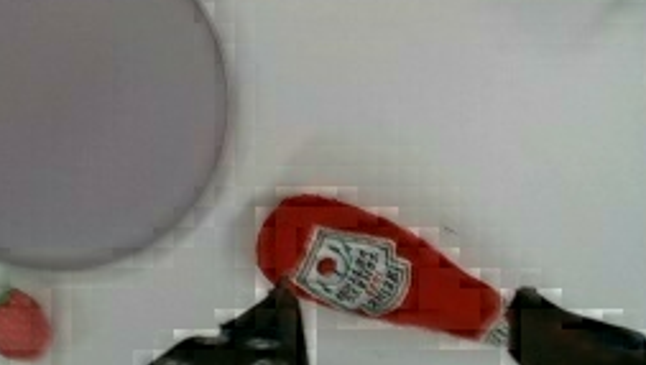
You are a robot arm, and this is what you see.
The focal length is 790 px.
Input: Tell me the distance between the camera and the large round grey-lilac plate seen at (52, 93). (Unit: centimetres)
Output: 49
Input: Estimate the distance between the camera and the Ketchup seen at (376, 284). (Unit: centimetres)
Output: 50
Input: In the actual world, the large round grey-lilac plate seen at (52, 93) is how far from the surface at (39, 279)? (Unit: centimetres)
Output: 13
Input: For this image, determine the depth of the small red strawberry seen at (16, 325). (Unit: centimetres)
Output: 51
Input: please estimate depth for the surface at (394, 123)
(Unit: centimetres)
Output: 54
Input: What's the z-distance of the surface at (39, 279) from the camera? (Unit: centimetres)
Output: 52
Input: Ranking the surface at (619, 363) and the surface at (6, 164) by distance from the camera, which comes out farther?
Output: surface at (6, 164)
